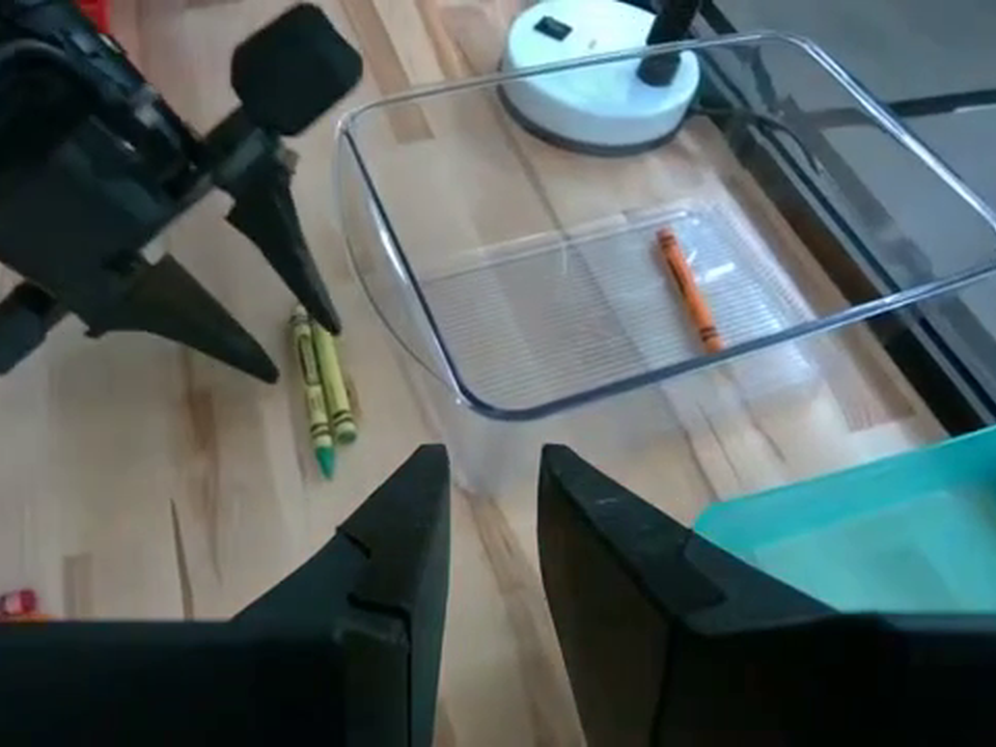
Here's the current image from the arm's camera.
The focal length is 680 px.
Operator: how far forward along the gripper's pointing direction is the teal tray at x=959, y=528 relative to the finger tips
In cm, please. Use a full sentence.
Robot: The approach-axis offset between the TCP and the teal tray at x=959, y=528 is 15.8 centimeters.
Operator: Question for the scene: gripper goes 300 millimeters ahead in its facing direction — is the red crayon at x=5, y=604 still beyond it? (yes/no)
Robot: No
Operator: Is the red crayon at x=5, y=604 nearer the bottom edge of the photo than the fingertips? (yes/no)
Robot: Yes.
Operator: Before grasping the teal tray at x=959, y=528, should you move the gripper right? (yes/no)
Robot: Yes
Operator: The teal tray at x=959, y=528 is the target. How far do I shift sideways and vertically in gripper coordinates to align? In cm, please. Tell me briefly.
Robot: You'd move 22.0 centimeters right and 11.5 centimeters down.
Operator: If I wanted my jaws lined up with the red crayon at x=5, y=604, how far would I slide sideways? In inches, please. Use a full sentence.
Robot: The TCP must translate sideways to align with the red crayon at x=5, y=604, by 6.8 inches left.
